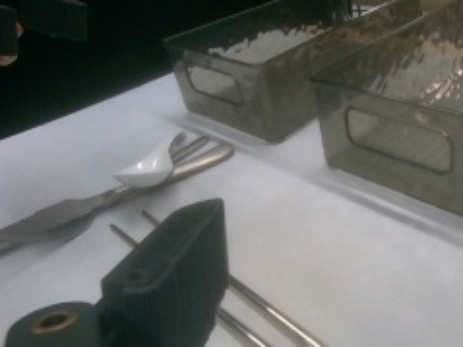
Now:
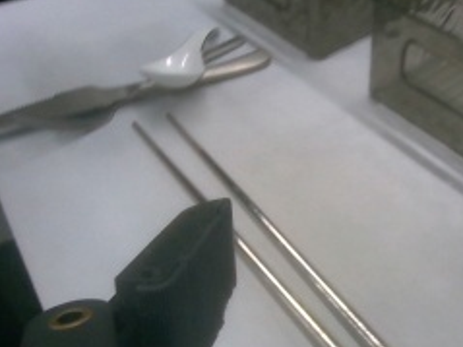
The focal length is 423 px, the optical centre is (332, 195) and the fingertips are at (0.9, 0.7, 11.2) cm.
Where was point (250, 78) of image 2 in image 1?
[217, 168]
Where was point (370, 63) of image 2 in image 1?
[321, 135]
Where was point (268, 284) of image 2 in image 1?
[251, 346]
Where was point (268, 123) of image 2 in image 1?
[237, 203]
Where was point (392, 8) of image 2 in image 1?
[329, 85]
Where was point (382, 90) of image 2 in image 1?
[337, 157]
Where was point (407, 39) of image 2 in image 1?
[347, 107]
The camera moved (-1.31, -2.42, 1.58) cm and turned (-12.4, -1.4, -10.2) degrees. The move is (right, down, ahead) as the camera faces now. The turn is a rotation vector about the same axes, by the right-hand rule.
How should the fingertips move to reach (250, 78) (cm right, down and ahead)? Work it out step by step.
In image 1: (217, 168)
Lens distortion: small
With the camera's turn undone = (217, 168) rotated by (12.4, 1.4, 10.2) degrees = (238, 54)
Disparity in y = 54 - 78 = -24 px
Pixels from centre = 54 - 195 = -141 px
Depth = (focal length × move down - pixels from centre × move ahead) / disparity = (423 × (-2.42) - (-141) × 1.58) / (-24) = (-1023.66 - (-222.78)) / (-24) = -800.88 / (-24) = 33.4 cm
Right of the camera = (x - centre x) × depth / focal length = (250 - 332) × 33.4 / 423 = -6.5 cm
Down from the camera = (y - centre y) × depth / focal length = (78 - 195) × 33.4 / 423 = -9.2 cm
Offset = (right, down, depth) - fingertips = (-6.5, -9.2, 33.4) - (0.9, 0.7, 11.2) = (-7.4, -9.9, 22.2) cm
Would the fingertips close on that exact spot? no
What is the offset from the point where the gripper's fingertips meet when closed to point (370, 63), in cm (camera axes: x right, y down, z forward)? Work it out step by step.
In image 1: (321, 135)
Lens distortion: small
With the camera's turn undone = (321, 135) rotated by (12.4, 1.4, 10.2) degrees = (351, 37)
Disparity in y = 37 - 63 = -26 px
Pixels from centre = 37 - 195 = -158 px
Depth = (focal length × move down - pixels from centre × move ahead) / disparity = (423 × (-2.42) - (-158) × 1.58) / (-26) = (-1023.66 - (-249.64)) / (-26) = -774.02 / (-26) = 29.8 cm
Right of the camera = (x - centre x) × depth / focal length = (370 - 332) × 29.8 / 423 = 2.7 cm
Down from the camera = (y - centre y) × depth / focal length = (63 - 195) × 29.8 / 423 = -9.3 cm
Offset = (right, down, depth) - fingertips = (2.7, -9.3, 29.8) - (0.9, 0.7, 11.2) = (1.8, -10.0, 18.6) cm
Would the fingertips close on that exact spot? no
